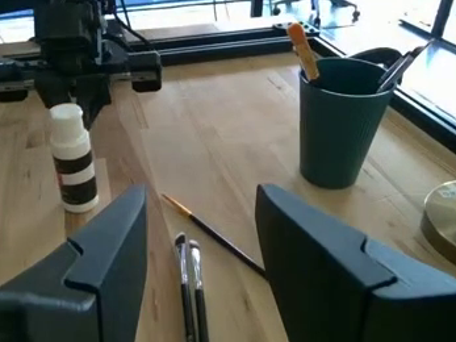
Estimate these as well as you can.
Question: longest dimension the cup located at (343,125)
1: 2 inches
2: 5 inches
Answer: 2: 5 inches

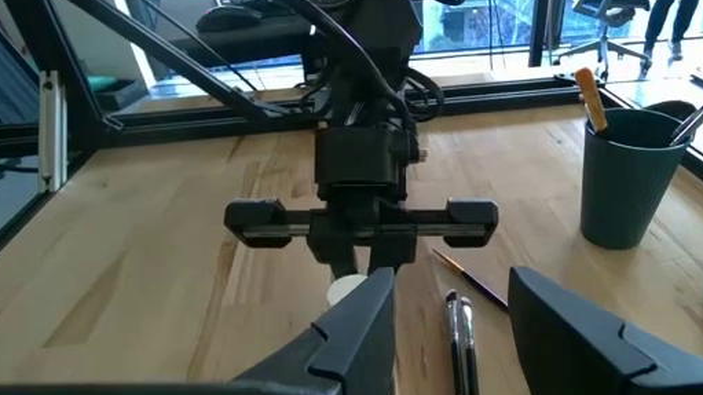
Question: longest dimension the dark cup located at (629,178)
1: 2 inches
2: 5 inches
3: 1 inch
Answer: 2: 5 inches

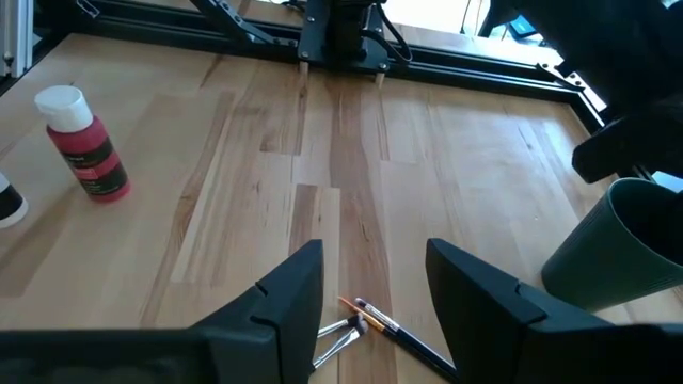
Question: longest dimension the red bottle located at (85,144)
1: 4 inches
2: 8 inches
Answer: 1: 4 inches

